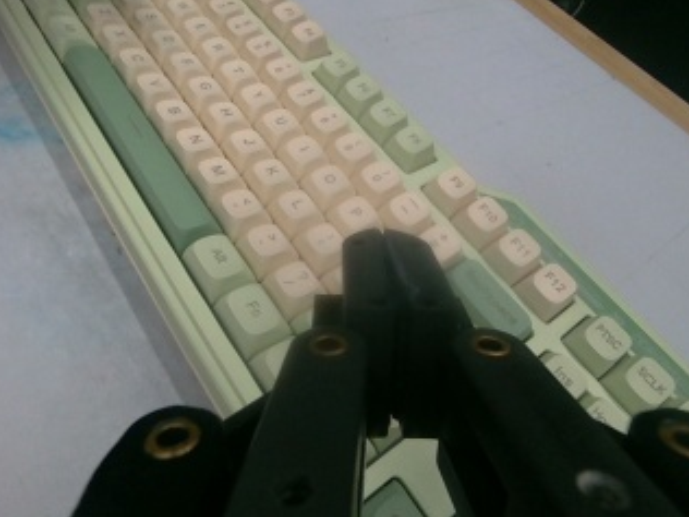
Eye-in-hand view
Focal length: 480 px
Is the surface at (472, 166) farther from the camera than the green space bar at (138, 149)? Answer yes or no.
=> yes
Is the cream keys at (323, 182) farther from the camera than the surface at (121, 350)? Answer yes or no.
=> yes
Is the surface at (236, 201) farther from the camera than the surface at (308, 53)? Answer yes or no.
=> no
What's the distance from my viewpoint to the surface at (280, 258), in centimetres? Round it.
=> 17 cm
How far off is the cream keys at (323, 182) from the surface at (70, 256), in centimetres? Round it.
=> 10 cm
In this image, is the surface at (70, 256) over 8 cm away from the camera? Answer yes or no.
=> yes
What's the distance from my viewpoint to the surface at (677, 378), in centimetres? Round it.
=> 18 cm
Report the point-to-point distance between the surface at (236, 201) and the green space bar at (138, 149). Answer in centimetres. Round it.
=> 5 cm
